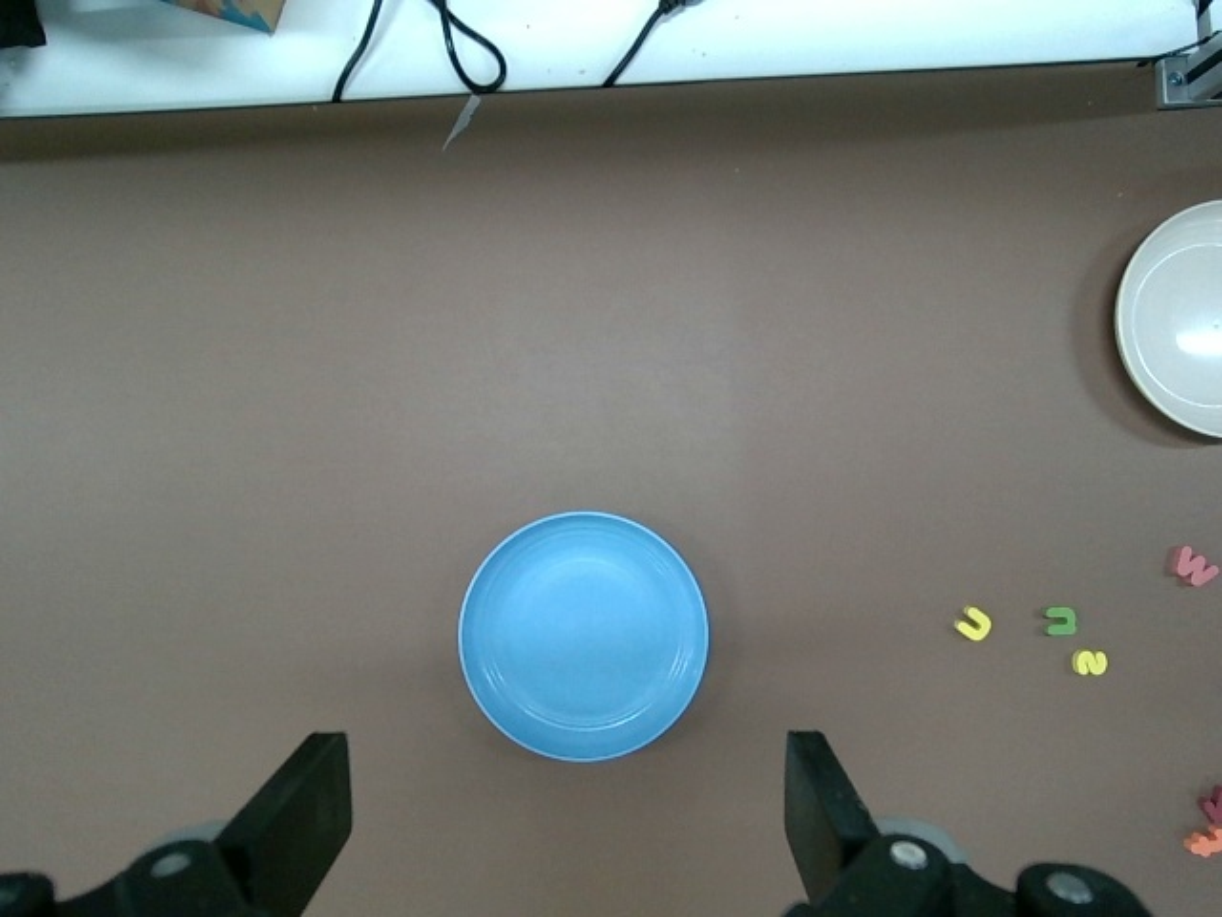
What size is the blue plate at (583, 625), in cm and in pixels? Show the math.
Real span ~ 19.8 cm
Edges: (583, 512), (583, 761)
Span in pixels = 761 - 512 = 249 px
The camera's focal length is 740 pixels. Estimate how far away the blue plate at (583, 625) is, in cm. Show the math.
Depth = focal length * real span / span in pixels = 740 * 19.8 / 249 = 58.8 cm
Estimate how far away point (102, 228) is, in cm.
61.5
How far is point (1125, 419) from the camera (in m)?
0.62
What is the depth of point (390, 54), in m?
0.62
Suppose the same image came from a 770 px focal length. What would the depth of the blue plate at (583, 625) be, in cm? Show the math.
Depth = focal length * real span / span in pixels = 770 * 19.8 / 249 = 61.2 cm
